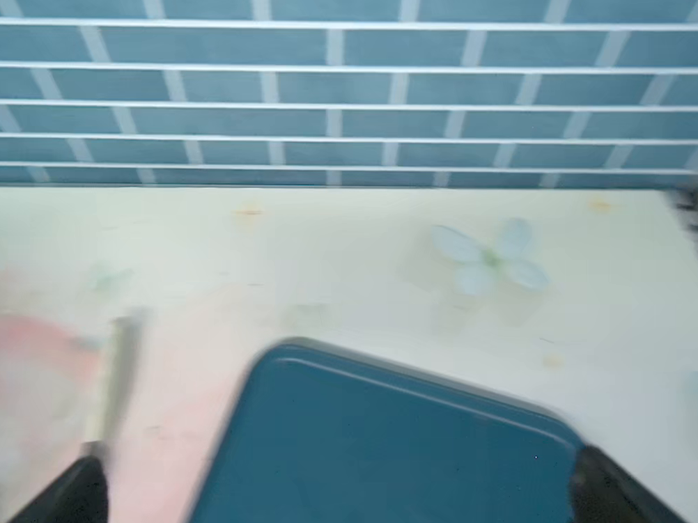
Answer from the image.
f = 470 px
The lateral move that lines the hand up with the blue tray seen at x=386, y=481 is 0.041 m right.
The forward offset of the blue tray seen at x=386, y=481 from the gripper's fingertips along the gripper's pointing direction is 0.152 m.
